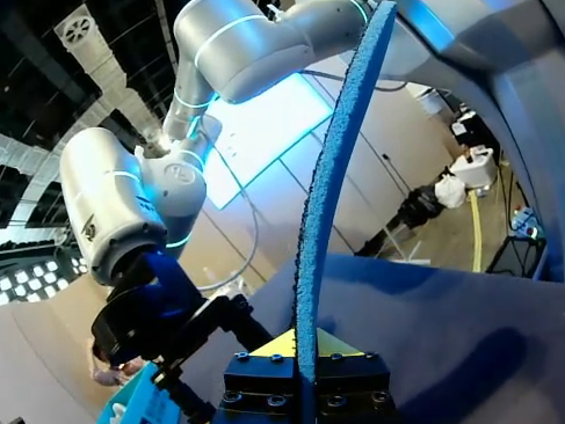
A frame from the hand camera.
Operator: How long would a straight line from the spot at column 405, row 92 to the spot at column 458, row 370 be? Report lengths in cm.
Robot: 279.0cm
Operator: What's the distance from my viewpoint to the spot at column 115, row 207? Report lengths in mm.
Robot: 190mm
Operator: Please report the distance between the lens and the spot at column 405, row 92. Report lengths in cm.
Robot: 221.8cm
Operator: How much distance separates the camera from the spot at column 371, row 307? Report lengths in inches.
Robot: 14.6in
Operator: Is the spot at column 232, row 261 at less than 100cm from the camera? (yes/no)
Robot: No
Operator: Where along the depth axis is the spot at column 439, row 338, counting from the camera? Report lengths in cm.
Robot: 21.7cm
